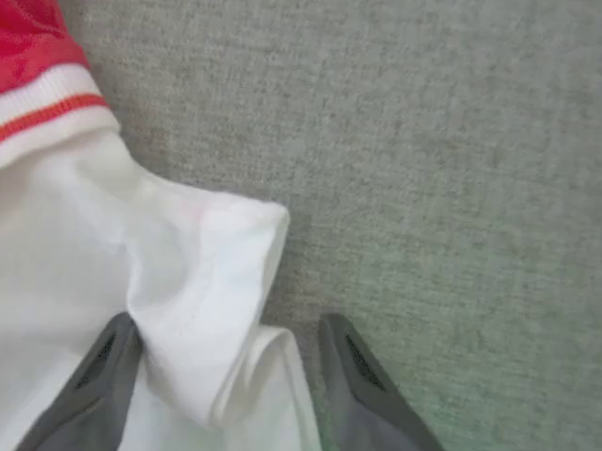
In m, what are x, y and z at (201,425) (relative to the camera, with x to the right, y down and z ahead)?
(-0.019, 0.039, 0.086)

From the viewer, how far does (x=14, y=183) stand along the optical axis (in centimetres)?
8.5

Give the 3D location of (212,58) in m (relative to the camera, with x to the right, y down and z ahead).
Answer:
(-0.020, -0.037, 0.105)

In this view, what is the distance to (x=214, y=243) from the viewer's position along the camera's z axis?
93 mm

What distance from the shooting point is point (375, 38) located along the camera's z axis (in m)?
0.109

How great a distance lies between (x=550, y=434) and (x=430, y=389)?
0.026 metres

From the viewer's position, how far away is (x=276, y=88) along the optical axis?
4.14 inches

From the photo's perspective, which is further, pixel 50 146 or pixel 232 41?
pixel 232 41

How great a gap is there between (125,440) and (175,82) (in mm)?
78

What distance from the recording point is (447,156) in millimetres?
106

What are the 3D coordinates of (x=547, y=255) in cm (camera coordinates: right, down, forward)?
(5.1, 0.7, 10.4)

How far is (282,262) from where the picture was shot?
0.099 meters

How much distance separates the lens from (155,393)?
9.2cm

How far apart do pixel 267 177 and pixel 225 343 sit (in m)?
0.037

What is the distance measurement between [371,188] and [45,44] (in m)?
0.074

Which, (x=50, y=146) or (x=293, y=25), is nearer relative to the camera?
(x=50, y=146)

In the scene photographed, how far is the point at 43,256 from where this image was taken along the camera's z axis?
89 mm

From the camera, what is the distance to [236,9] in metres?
0.108

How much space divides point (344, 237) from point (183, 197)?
35 millimetres

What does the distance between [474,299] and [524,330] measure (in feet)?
0.039

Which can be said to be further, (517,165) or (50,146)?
(517,165)
